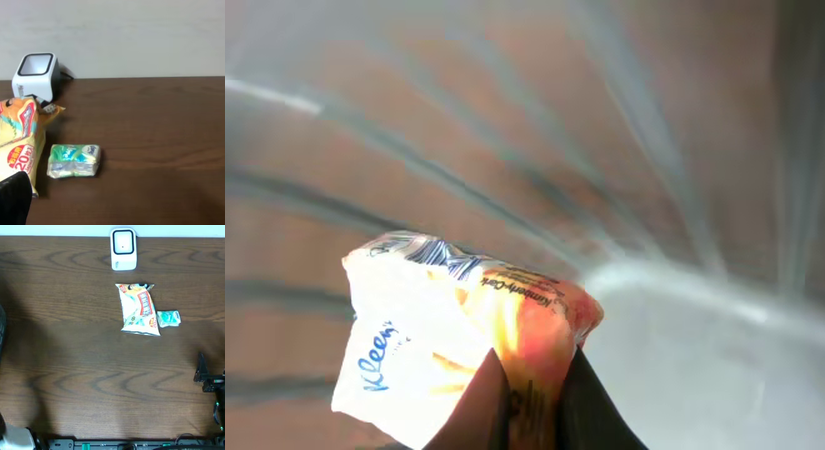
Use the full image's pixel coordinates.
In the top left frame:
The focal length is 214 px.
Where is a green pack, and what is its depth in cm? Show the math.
Pixel: (74, 160)
Edges: (48, 161), (99, 162)
Apparent size = sqrt((99 - 48)^2 + (162 - 161)^2) = 51 px
True size ≈ 7.0 cm
Depth = focal length * true size / apparent size = 214 * 7.0 / 51 = 29.4 cm
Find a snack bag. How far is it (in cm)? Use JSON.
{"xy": [6, 145], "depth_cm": 28.5}
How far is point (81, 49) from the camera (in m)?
0.580
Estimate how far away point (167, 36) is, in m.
0.563
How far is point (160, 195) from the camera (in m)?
0.283
